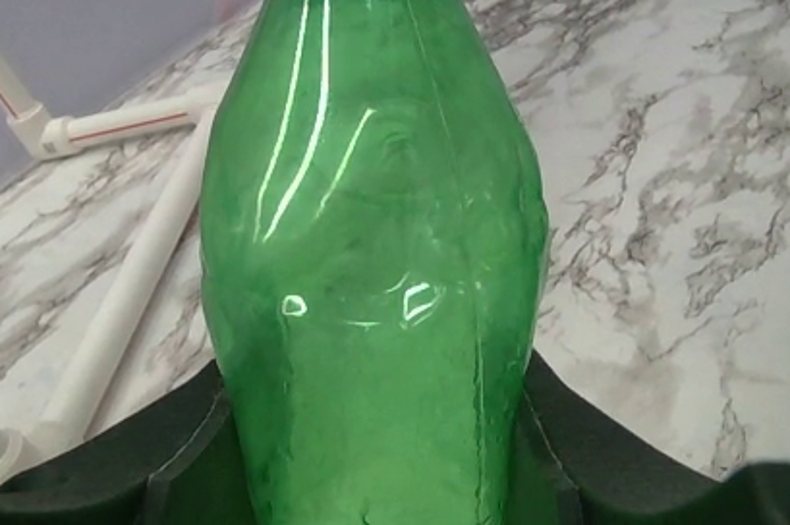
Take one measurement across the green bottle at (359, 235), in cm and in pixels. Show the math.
Real size ≈ 4.7 cm
Endpoints: (201, 235), (545, 235)
Apparent size = 545 - 201 = 344 px
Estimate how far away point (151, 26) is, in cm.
77.9
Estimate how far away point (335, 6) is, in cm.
9.7
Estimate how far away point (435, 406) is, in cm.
9.9
